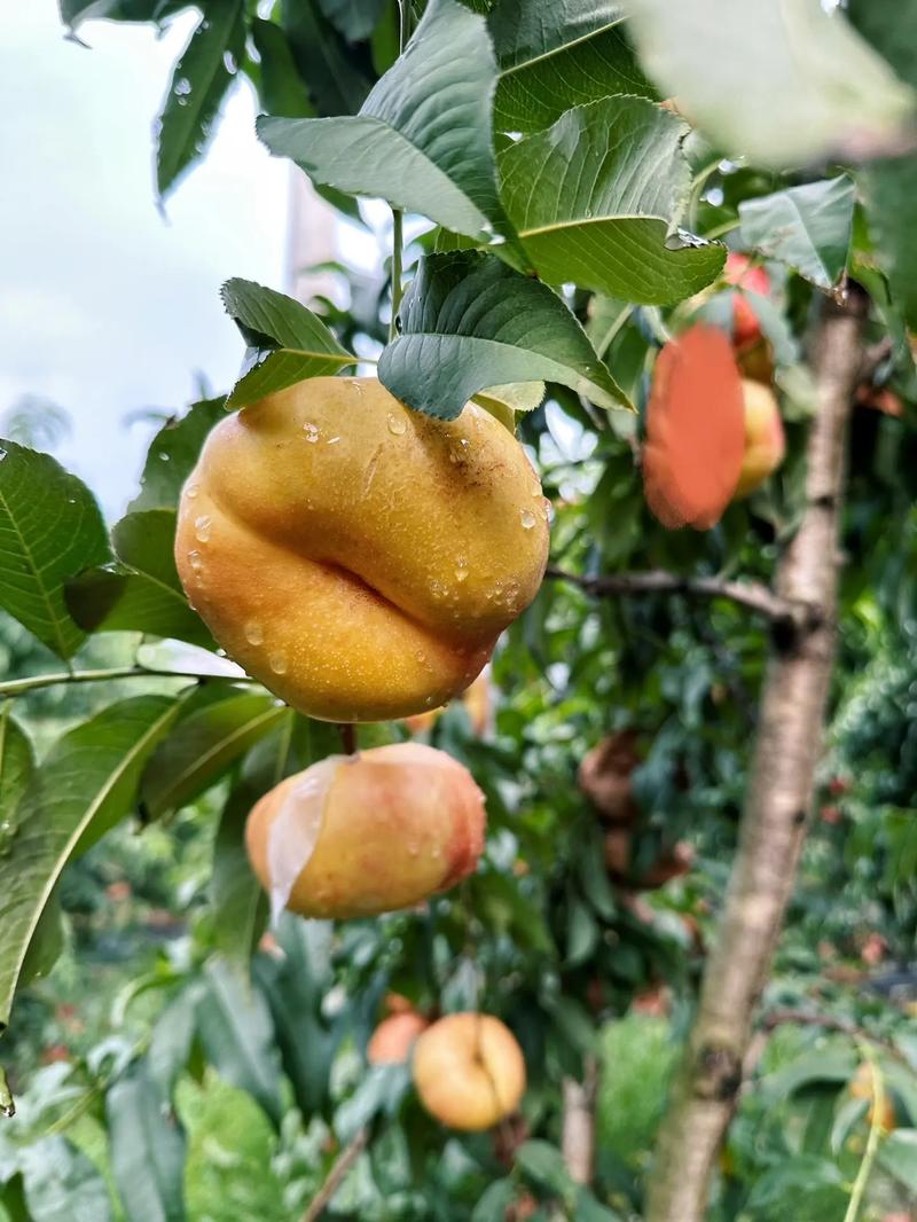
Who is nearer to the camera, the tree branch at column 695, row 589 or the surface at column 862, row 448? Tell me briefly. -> It looks like the tree branch at column 695, row 589 is nearer.
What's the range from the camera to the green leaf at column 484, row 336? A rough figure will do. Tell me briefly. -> About 12 in.
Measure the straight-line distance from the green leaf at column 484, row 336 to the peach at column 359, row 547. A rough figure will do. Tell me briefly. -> I get 2 in.
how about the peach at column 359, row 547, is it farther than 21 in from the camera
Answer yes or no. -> no
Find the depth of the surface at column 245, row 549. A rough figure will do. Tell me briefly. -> Roughly 13 in.
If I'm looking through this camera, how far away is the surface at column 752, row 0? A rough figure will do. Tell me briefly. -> Looks like 9 in.
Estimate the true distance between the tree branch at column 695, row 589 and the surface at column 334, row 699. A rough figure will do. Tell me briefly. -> Close to 12 in.
